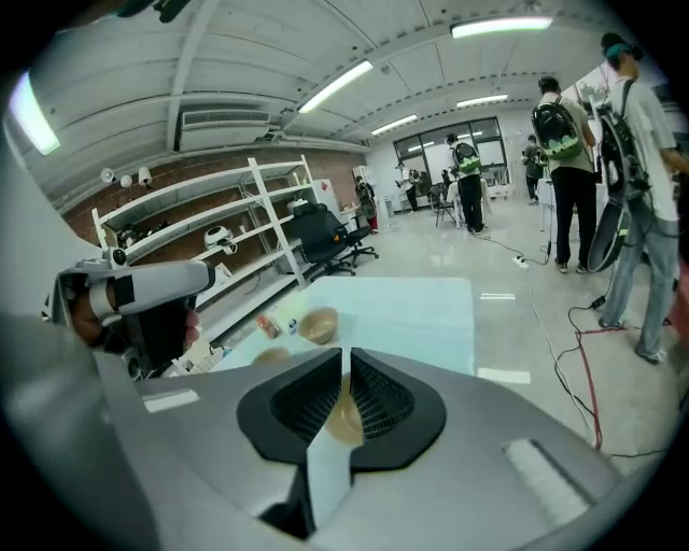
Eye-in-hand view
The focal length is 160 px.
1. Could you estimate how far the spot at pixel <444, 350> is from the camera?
0.27 m
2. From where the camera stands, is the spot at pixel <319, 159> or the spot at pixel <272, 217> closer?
The spot at pixel <272, 217>
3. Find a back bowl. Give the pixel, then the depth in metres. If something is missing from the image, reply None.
<318, 324>, 0.46 m
